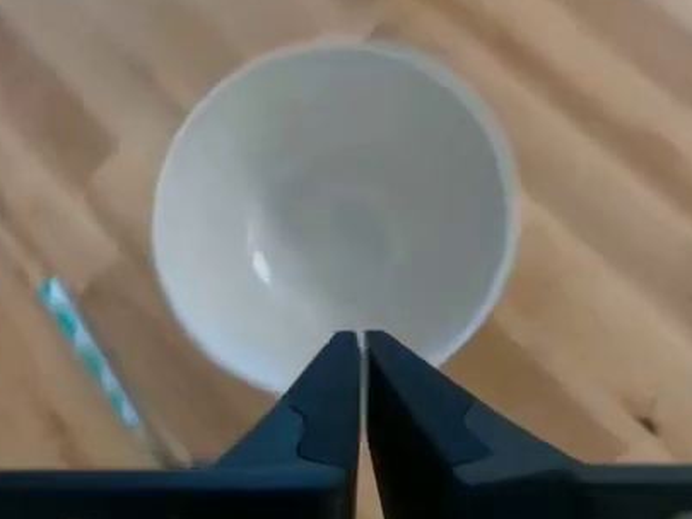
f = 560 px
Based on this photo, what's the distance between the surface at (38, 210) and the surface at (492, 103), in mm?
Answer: 273
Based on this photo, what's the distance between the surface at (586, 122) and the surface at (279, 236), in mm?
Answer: 174
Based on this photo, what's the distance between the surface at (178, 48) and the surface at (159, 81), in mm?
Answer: 23
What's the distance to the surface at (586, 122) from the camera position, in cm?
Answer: 30.0
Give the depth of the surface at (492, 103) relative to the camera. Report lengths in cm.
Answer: 30.6
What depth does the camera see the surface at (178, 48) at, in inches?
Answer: 13.1
